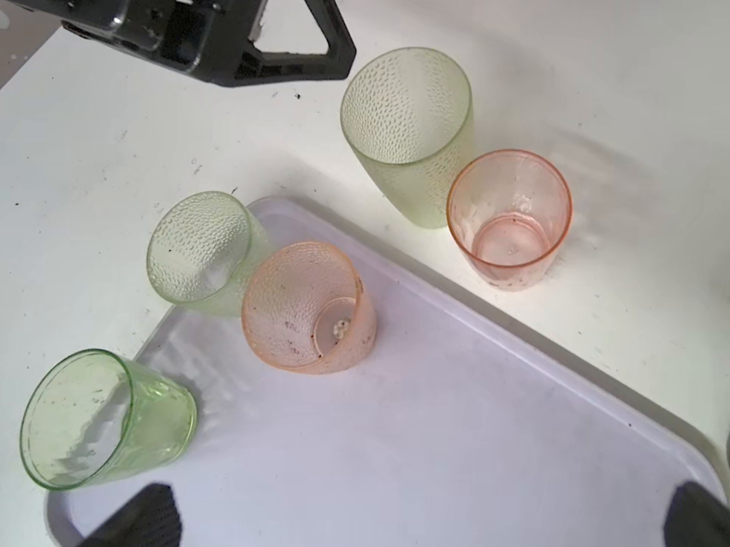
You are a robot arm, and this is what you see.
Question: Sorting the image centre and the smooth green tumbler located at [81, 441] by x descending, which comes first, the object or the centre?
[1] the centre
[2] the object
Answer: [1]

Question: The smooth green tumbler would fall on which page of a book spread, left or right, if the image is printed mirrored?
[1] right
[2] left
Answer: [1]

